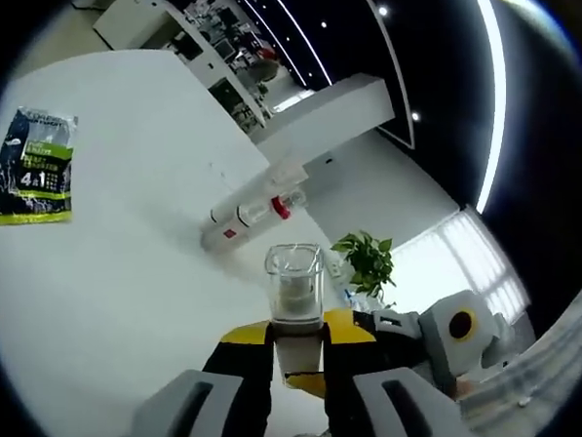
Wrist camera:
Point column 392, row 275 sits 7.3 feet from the camera.
The distance from the camera to point column 399, row 207 comes out to 8.5 feet.
Looking through the camera, point column 250, row 121 is about 13.4 feet away.
The z-distance from the camera to point column 308, row 81 is 16.7 feet.
Of point column 405, row 139 and point column 396, row 248, the one with the larger depth is point column 405, row 139.
